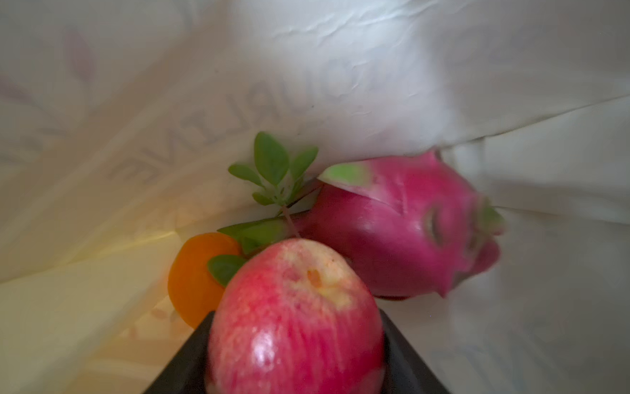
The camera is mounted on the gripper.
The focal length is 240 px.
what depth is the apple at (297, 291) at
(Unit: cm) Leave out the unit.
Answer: 7.6
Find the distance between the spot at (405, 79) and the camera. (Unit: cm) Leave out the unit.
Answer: 10.8
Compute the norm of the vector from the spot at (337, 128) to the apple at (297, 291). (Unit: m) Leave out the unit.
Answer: 0.083
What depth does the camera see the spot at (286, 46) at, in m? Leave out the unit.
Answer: 0.081
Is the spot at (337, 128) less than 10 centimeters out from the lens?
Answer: no
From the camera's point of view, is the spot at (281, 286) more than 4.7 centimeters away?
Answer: yes
